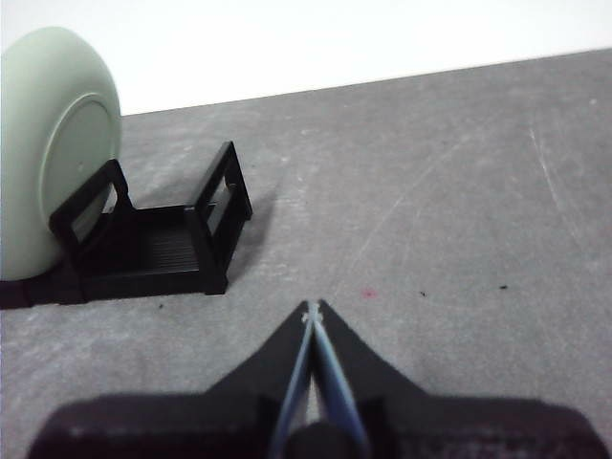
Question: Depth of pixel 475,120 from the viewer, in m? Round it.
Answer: The camera is separated from pixel 475,120 by 0.54m.

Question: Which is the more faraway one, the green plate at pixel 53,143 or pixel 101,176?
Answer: Depth comparison of the green plate at pixel 53,143 and pixel 101,176: the farther is pixel 101,176.

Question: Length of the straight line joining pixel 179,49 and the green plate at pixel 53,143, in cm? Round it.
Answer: The distance separating pixel 179,49 and the green plate at pixel 53,143 is roughly 52cm.

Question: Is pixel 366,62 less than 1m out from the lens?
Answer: yes

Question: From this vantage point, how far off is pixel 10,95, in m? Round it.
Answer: The range from the camera to pixel 10,95 is 0.26m.

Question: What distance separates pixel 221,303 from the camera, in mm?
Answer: Seen from the camera, pixel 221,303 lies at a depth of 328mm.

